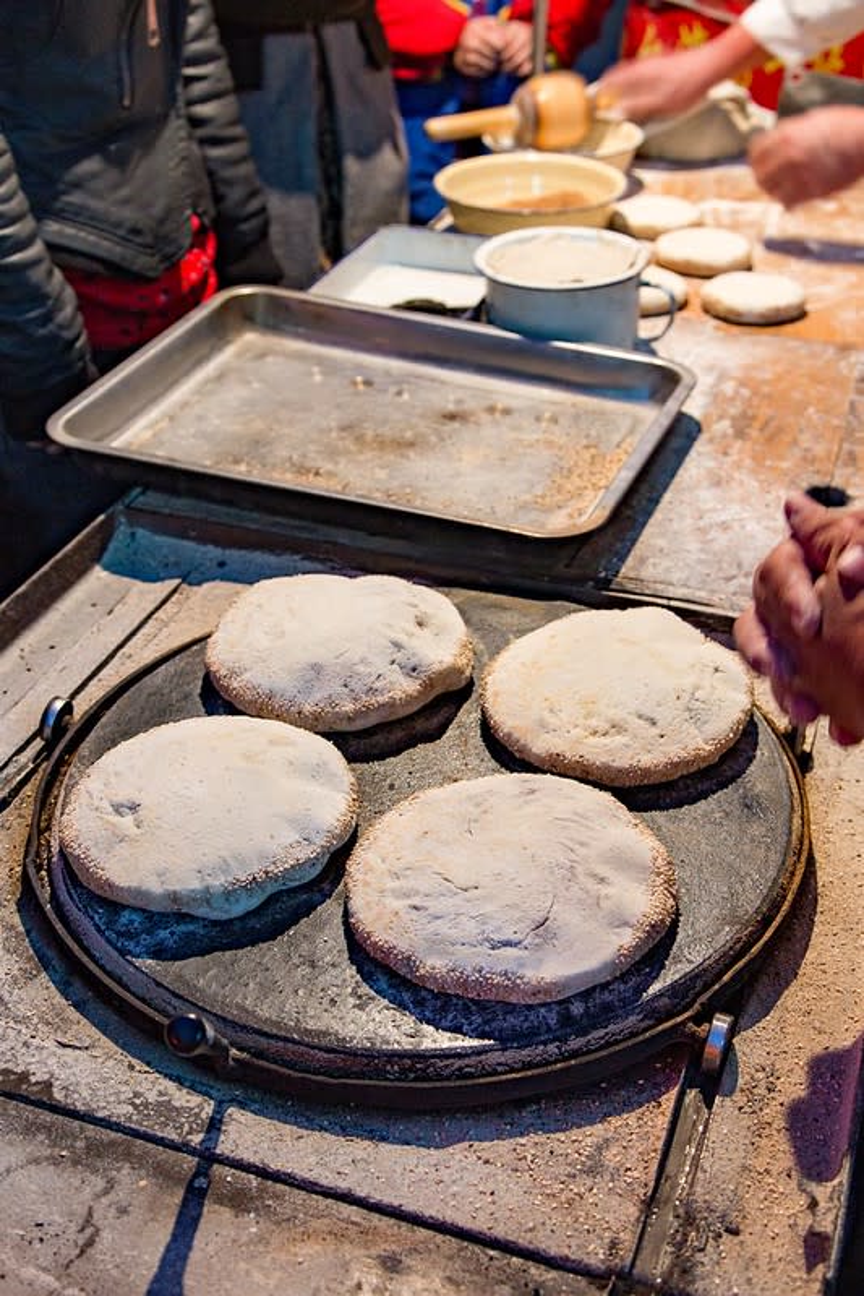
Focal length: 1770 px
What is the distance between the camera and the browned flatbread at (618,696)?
around 126 centimeters

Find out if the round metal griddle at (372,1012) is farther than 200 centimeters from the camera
nope

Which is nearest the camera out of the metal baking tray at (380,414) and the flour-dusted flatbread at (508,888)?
the flour-dusted flatbread

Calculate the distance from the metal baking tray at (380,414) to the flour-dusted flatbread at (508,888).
around 65 centimeters

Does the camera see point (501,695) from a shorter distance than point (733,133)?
yep

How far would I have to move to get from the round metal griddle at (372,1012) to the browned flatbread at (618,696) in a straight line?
around 30 centimeters

